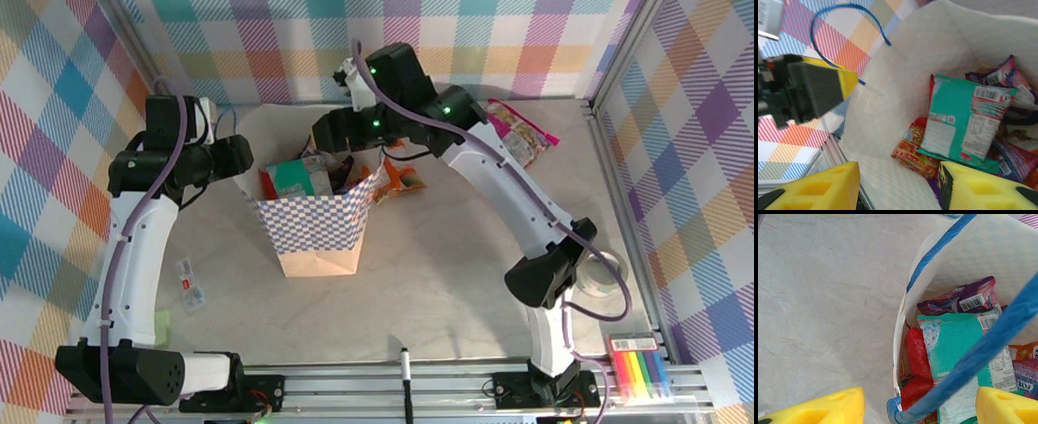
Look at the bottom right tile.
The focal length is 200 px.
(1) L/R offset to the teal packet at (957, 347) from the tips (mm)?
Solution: right by 47
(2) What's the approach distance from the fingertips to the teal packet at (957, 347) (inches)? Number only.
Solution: 5.5
